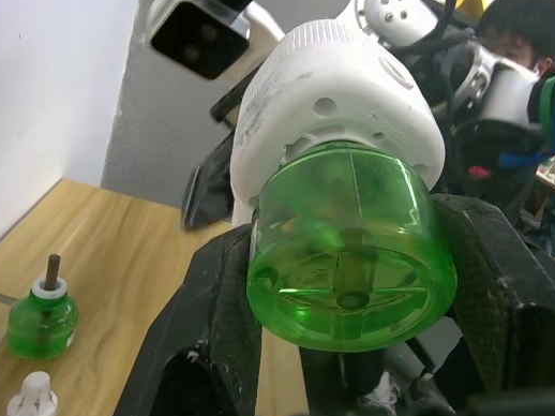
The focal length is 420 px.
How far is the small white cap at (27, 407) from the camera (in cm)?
24.9
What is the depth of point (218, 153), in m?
0.218
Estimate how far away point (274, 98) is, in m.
0.104
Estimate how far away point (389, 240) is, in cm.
7.6
